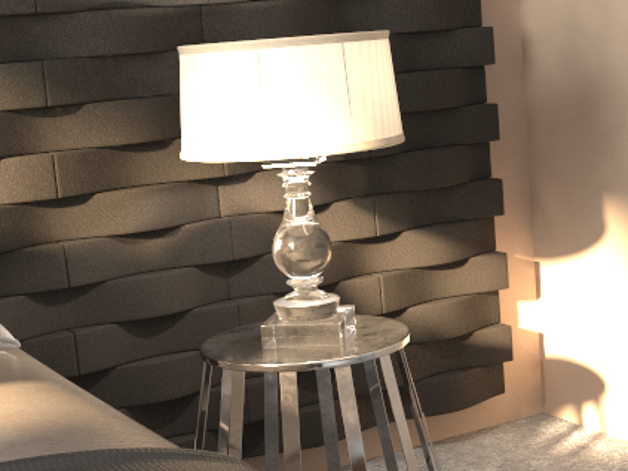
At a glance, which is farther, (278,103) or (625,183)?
(625,183)

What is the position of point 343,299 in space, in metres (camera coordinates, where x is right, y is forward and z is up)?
(0.08, 3.27, -0.16)

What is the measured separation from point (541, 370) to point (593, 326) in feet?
0.96

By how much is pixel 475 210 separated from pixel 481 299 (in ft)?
0.80

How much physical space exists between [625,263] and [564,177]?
309mm

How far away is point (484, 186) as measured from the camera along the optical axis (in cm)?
343

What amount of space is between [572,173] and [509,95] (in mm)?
285

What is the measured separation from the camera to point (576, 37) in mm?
3341

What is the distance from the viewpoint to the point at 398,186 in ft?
10.9

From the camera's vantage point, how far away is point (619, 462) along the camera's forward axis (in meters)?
3.23

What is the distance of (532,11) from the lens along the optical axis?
137 inches

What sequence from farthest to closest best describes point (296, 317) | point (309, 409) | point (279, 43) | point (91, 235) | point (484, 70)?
point (484, 70) → point (309, 409) → point (91, 235) → point (296, 317) → point (279, 43)

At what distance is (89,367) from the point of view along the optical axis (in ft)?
9.66

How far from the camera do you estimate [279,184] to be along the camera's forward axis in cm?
314

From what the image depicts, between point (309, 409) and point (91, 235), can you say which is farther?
point (309, 409)

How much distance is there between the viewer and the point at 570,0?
334 centimetres

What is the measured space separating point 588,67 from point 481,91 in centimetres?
29

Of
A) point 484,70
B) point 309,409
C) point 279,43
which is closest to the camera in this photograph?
point 279,43

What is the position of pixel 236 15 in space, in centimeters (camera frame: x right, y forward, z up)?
(-18, 306, 51)

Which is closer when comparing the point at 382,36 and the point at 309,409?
the point at 382,36

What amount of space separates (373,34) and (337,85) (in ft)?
0.46

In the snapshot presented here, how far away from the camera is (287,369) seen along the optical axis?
101 inches

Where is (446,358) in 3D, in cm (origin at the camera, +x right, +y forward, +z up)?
(35, 345, -33)
